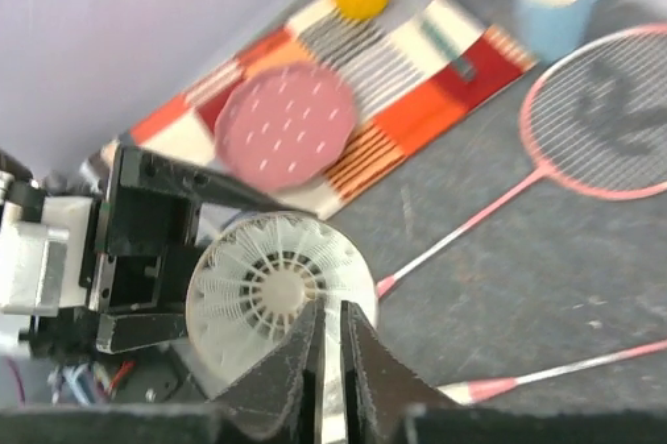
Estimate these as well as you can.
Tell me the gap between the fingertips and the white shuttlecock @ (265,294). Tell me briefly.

approx 4.3 centimetres

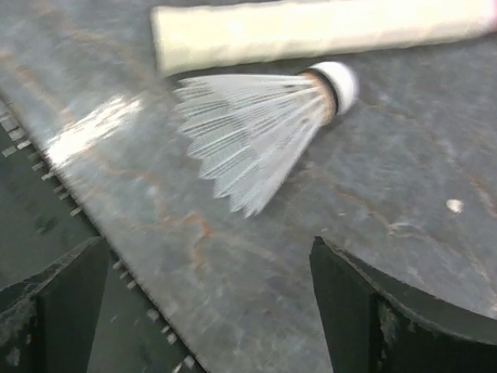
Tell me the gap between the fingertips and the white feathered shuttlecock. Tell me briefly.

approx 8.2 centimetres

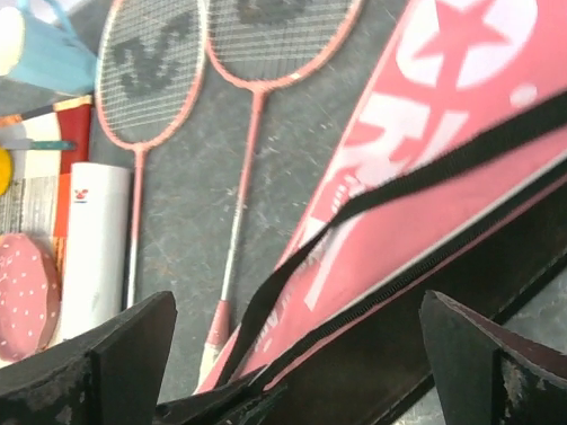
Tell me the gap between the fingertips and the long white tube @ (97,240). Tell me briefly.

approx 43.4 centimetres

